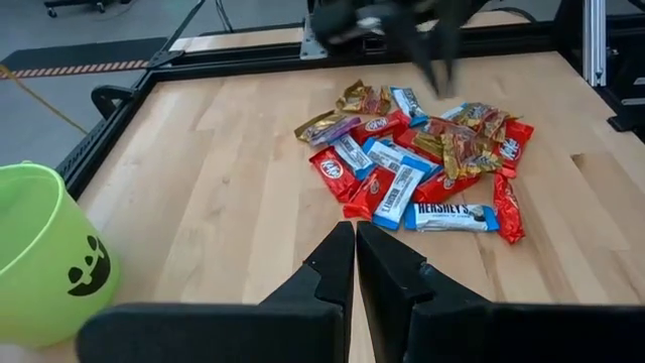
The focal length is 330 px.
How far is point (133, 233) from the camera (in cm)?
38.4
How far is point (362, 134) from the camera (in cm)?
44.4
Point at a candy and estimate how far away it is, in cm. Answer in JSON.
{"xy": [361, 206], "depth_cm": 35.7}
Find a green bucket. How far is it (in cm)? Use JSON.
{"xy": [58, 267], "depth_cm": 26.4}
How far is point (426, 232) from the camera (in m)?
0.343
